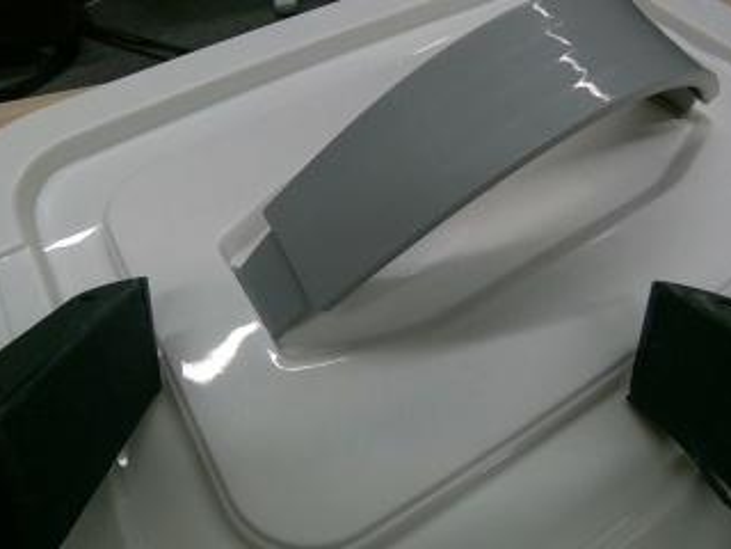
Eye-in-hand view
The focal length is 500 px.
Tell me if the spot at pixel (49, 58) is nearer to the camera than 10 feet.
Answer: yes
Give me the direct distance from the spot at pixel (126, 72) to the spot at pixel (21, 53). No need to be exact. Answer in a sentence.
Answer: The vector from the spot at pixel (126, 72) to the spot at pixel (21, 53) has a length of 1 foot.
Depth estimate for the spot at pixel (62, 40), please. No need to be exact. Answer in a sentence.
Answer: The camera sees the spot at pixel (62, 40) at a depth of 5 feet.
Find the depth of the spot at pixel (21, 53). No need to be exact. Answer in a sentence.
Answer: The spot at pixel (21, 53) appears at a camera distance of 5 feet.
